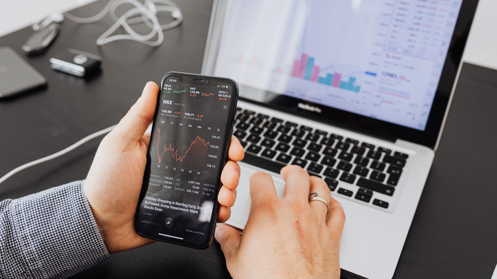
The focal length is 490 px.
Measured across, the black key fob at (x=76, y=62) comes to 3.4 cm.
The black keyboard key at (x=262, y=163) appears at a camera distance of 52.3 cm.
As the crow flies, the smartphone at (x=187, y=160) to the black key fob at (x=76, y=62) is 30.3 cm.
Weighing the smartphone against the black key fob at (x=76, y=62) for camera distance, the nearer is the smartphone.
The longest measurement of the smartphone is around 15.2 cm.
The longest side of the black phone frame is approximately 15.4 cm.
